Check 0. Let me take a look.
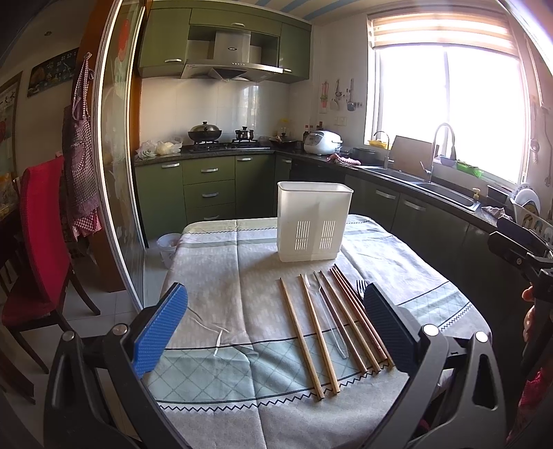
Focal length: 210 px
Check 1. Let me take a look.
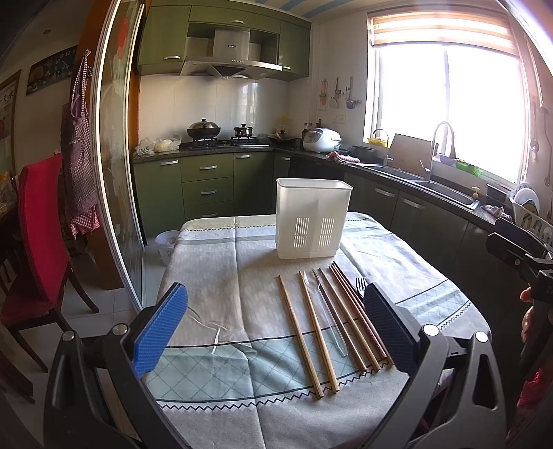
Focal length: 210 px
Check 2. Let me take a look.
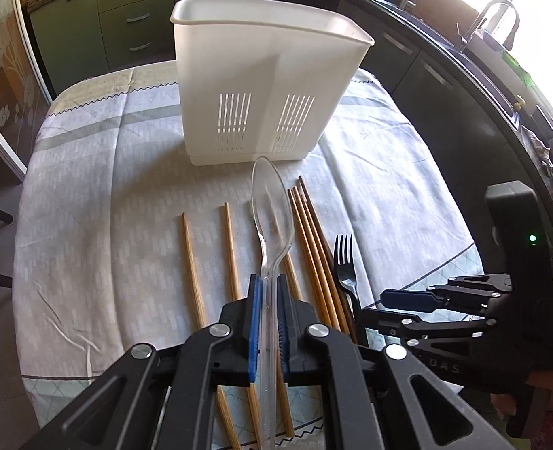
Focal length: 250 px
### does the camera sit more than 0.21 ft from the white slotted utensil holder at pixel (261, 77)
Yes

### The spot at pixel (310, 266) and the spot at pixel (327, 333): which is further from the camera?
spot at pixel (310, 266)

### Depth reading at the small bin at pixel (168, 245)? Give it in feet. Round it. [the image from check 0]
5

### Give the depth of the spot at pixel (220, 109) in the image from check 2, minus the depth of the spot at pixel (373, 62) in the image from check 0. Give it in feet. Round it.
-4

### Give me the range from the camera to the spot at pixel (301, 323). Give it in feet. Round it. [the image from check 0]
1

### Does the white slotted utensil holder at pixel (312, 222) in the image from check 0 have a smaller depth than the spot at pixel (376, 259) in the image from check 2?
No

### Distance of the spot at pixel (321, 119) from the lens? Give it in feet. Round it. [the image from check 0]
7

